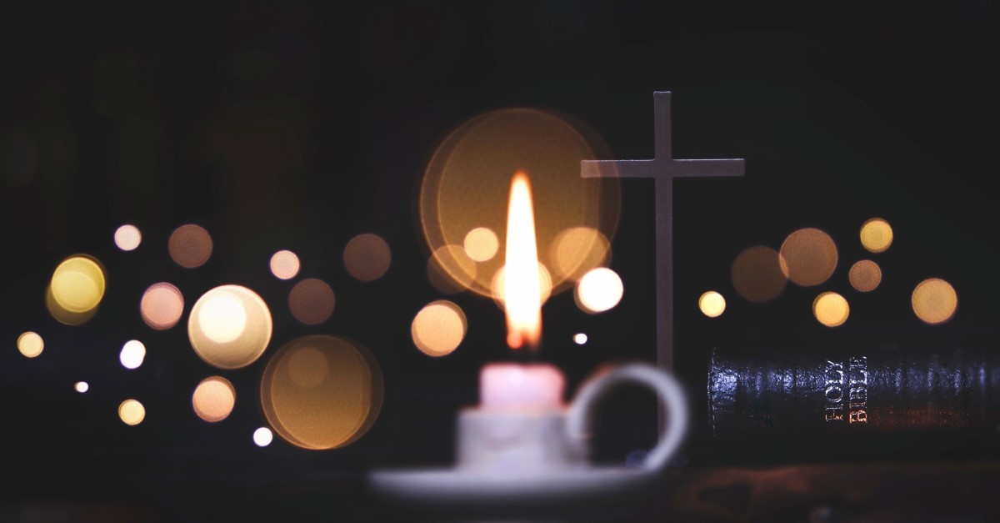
Can u tell how long the candle holder base is -> 7.4 cm
longest dimension the white candle holder -> 8.9 cm
How much does the lit candle at column 521, row 319 measure along its longest side? -> 6.9 cm
How far back from the lens is the white candle holder? -> 37.0 cm
